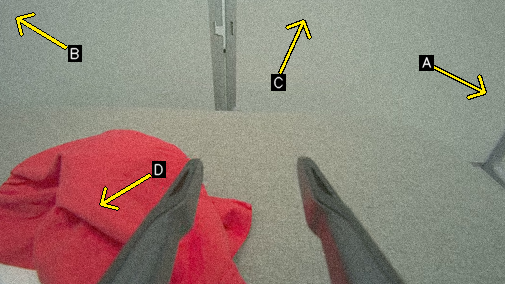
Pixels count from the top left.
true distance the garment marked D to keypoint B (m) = 0.910
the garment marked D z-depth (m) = 0.148
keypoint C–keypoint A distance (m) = 0.628
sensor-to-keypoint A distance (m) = 0.760
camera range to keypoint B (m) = 0.662
